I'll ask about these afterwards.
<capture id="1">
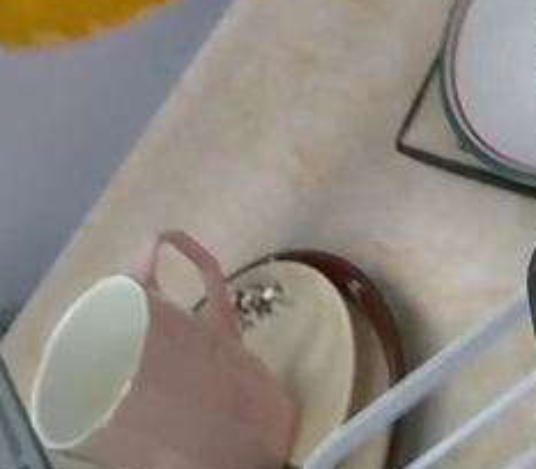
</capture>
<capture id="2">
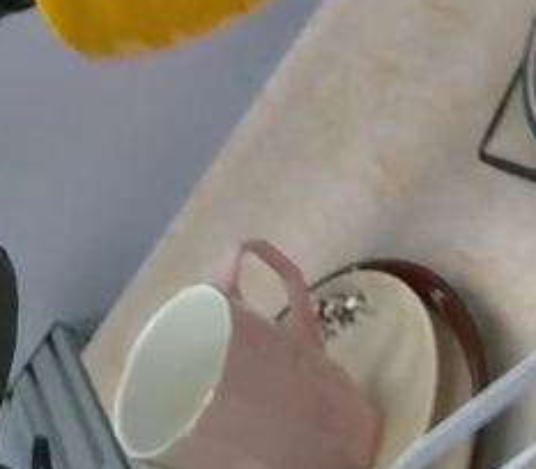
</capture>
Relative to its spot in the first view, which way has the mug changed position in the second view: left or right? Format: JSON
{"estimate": "right"}

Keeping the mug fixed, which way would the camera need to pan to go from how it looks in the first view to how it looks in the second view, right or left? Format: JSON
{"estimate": "left"}

